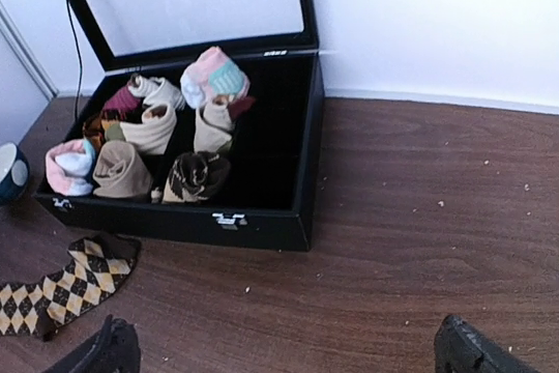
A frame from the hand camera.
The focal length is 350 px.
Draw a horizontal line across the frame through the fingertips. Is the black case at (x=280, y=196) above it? yes
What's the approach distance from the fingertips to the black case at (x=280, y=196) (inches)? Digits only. 9.7
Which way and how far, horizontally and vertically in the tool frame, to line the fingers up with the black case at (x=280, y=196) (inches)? left: 0.1 / down: 3.7
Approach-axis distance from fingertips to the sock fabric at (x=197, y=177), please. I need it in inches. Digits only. 9.6
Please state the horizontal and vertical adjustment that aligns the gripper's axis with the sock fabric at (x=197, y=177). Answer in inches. left: 3.3 / down: 2.8
